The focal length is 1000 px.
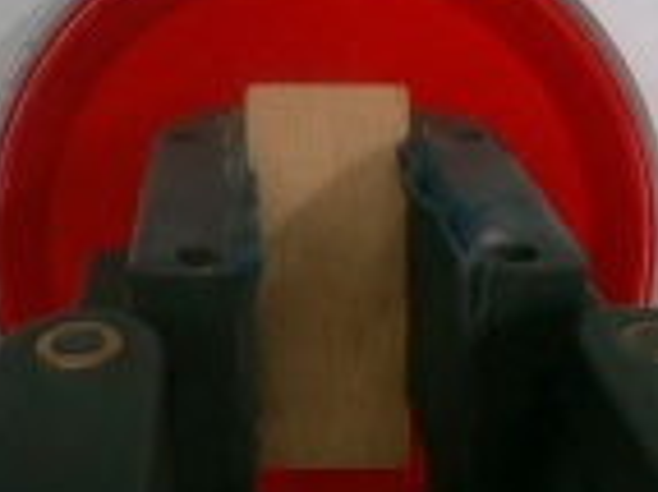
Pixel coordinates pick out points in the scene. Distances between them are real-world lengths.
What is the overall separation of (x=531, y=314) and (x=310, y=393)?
0.030m

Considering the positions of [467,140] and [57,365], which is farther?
[467,140]

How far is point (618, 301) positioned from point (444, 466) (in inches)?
1.47

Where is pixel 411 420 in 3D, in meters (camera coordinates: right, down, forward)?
(0.008, 0.018, 0.102)

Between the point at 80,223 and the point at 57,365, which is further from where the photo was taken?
the point at 80,223

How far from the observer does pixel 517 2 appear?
0.115 metres

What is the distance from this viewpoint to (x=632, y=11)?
0.424 ft

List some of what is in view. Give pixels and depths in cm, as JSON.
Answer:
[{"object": "small wooden block", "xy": [329, 282], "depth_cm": 10.2}]

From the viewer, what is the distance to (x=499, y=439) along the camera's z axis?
0.279 ft

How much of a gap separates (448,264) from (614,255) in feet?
0.123

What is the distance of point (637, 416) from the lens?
7.1 centimetres

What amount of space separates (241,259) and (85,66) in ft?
0.140

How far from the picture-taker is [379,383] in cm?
10.3

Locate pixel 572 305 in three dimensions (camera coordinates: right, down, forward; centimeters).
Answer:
(1.9, 0.5, 8.1)

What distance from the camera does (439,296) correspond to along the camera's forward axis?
9.1 cm

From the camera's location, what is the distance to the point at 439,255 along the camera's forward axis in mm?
90

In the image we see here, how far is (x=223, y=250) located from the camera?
0.081 meters
